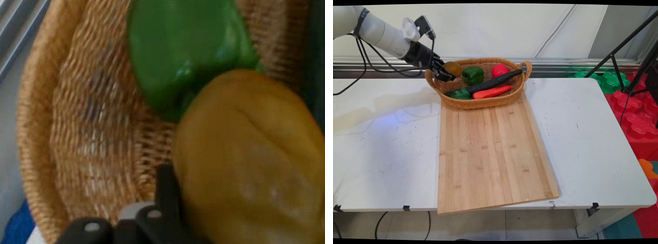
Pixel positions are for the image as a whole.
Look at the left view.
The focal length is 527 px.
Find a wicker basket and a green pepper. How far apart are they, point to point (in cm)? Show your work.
Wicker basket: pixel (73, 143), depth ~ 29.8 cm
Green pepper: pixel (184, 45), depth ~ 27.6 cm
Difference across the image ~ 8.1 cm
Depth difference = 29.8 - 27.6 = 2.2 cm
Total distance = sqrt(difference across the image**2 + depth difference**2) = sqrt(8.1**2 + 2.2**2) = 8.4 cm
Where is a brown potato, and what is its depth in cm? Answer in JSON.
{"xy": [258, 169], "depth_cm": 14.9}
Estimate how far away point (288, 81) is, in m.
0.33
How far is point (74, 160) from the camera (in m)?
0.29
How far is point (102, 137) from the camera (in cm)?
31.3
